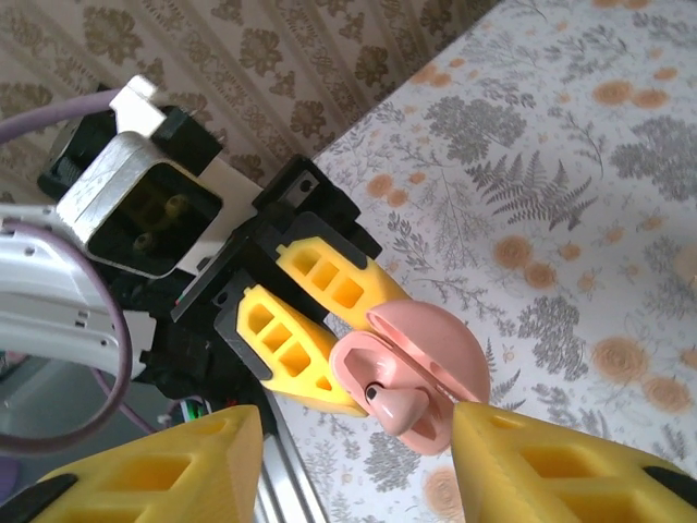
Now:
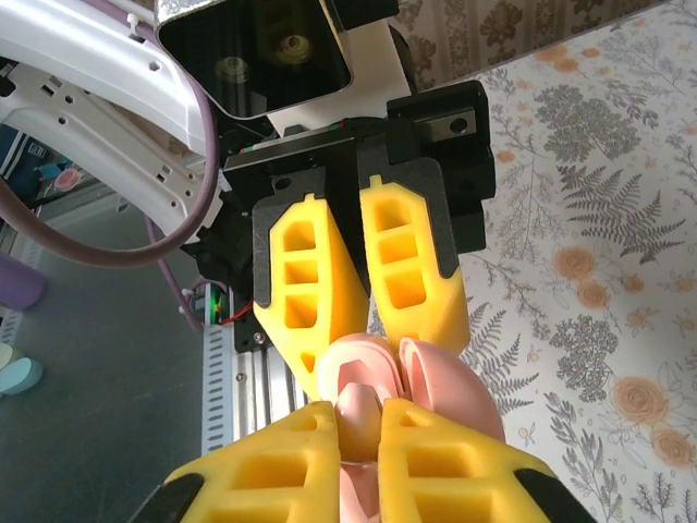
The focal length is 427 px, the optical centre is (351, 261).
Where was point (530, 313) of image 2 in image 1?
[491, 314]
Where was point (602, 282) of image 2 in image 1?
[544, 260]
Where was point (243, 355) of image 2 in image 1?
hidden
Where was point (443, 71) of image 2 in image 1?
[338, 122]
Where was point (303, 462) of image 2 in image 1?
on the gripper
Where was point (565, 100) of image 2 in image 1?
[451, 110]
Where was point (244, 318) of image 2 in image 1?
hidden
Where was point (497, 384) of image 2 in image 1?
hidden
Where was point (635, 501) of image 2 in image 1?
hidden
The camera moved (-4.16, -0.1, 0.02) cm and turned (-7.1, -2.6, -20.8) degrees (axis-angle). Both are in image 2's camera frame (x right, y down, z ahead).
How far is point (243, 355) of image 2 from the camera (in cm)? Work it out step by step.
In image 1: hidden, so can't triangulate
Depth: about 52.0 cm
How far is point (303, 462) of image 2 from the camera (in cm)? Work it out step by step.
In image 1: it moves with the camera, so can't triangulate
Depth: about 7.0 cm
